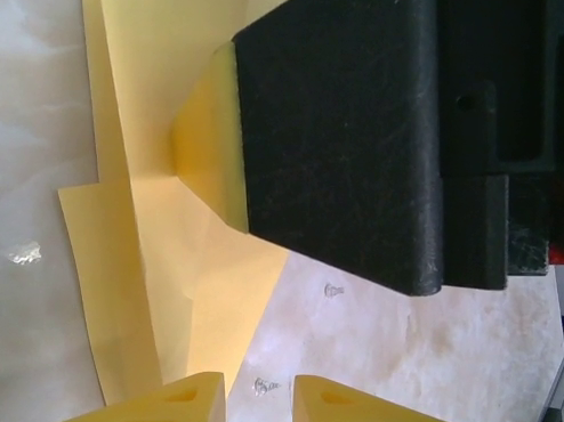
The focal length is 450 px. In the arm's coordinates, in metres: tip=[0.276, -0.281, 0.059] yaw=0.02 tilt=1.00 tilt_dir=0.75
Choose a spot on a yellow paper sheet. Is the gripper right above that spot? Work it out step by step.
Yellow paper sheet: pixel (171, 5)
Spot straight below the gripper: (138, 369)
Error right in the image: about 0.004 m
Error up in the image: about 0.110 m
Image right, in the arm's axes = (cos(yaw), sin(yaw)) = (cos(0.02), sin(0.02)) = (1.000, 0.020)
Image up, in the arm's axes = (-sin(yaw), cos(yaw)) = (-0.020, 1.000)
Move = error right * image right + error up * image up = 0.004 * (1.000, 0.020) + 0.110 * (-0.020, 1.000) = (0.002, 0.110) m
Target = tip + move = (0.276, -0.281) + (0.002, 0.110) = (0.278, -0.171) m
Length of the move = sqrt(0.002^2 + 0.110^2) = 0.110 m
Lined up (within 0.02 m)? 0.110 >= 0.02, so no
